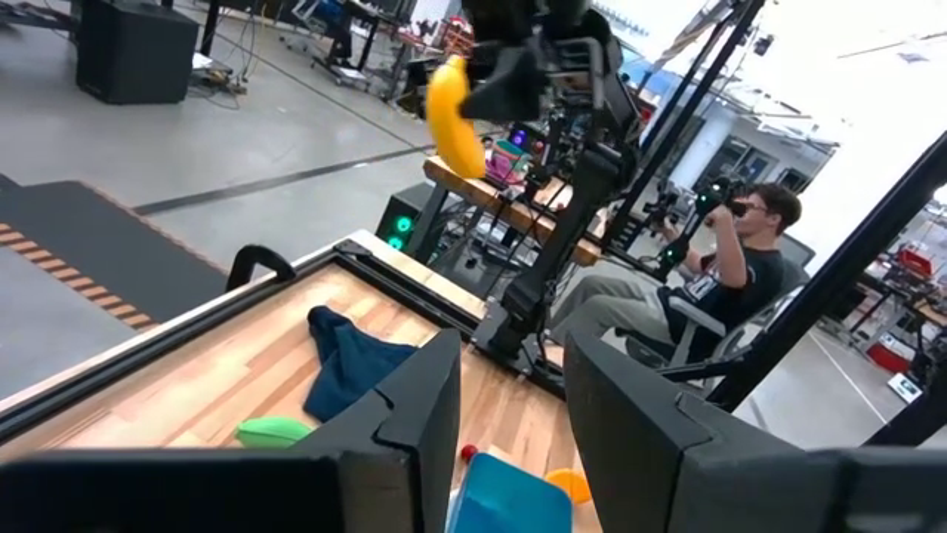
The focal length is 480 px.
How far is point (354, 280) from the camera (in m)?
0.925
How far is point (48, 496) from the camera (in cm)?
3.5
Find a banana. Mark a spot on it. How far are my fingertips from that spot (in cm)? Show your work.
Where the fingertips would meet: at (521, 354), depth ~ 11.0 cm
Banana: at (452, 116), depth ~ 36.2 cm
Forward = object depth - fingertip depth = 36.2 - 11.0 = 25.2 cm
Right of the fingertips ~ -2.9 cm
Down from the fingertips ~ -13.6 cm
Straight-line distance = sqrt(forward**2 + right**2 + down**2) = sqrt(25.2**2 + (-2.9)**2 + (-13.6)**2) = 28.8 cm
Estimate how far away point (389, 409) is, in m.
0.068
